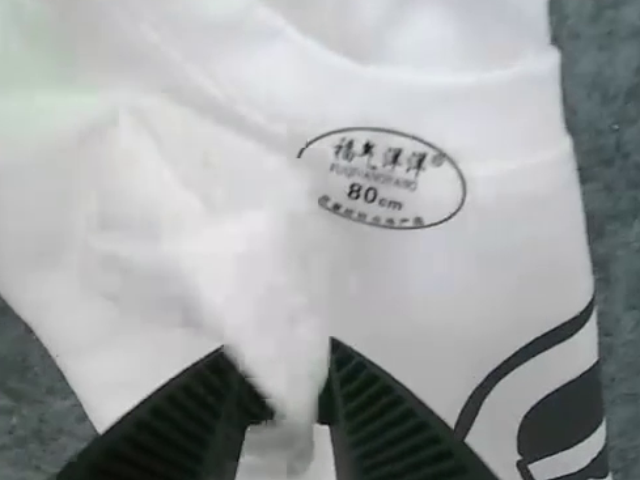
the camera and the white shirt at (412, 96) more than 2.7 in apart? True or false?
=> true
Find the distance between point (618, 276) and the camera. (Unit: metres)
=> 0.147 m
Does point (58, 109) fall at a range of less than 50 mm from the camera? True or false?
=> false
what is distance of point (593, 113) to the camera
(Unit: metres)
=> 0.131 m
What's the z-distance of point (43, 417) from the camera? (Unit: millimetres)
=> 159 mm
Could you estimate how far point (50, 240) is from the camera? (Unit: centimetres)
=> 12.9 cm
